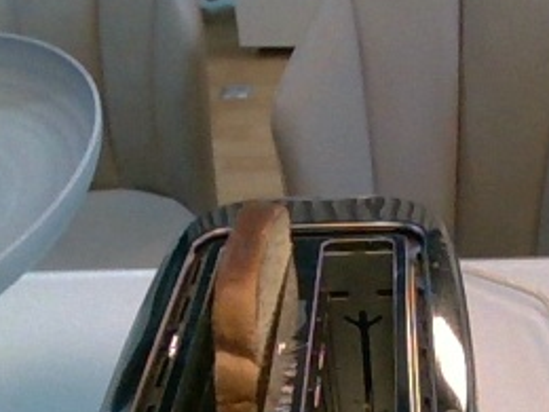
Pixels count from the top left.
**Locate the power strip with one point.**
This image doesn't seem to have a power strip in it.

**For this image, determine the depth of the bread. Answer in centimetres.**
Approximately 35.2 cm.

